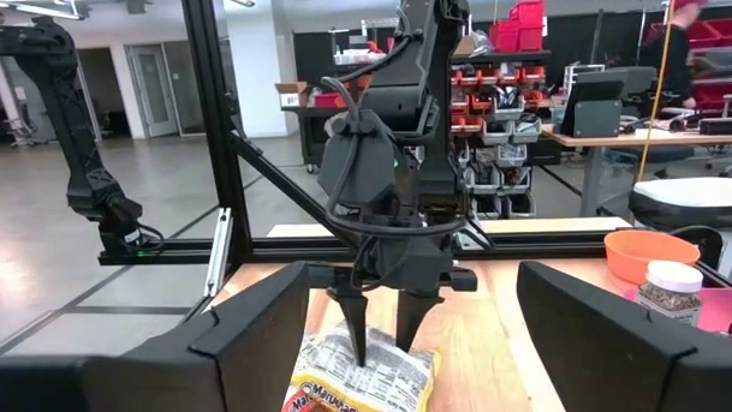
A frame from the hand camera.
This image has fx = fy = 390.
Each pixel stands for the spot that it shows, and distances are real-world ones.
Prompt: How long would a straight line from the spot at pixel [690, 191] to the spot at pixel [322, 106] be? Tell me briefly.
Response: Best guess: 9.8 ft.

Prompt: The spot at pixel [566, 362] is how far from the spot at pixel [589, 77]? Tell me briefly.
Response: Roughly 7.6 ft in a straight line.

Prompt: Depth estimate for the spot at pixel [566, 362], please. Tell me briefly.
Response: I'd say 0.3 ft.

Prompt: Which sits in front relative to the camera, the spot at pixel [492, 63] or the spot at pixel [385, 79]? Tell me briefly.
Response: It's the spot at pixel [385, 79].

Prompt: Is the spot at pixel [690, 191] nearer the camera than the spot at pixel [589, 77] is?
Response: Yes.

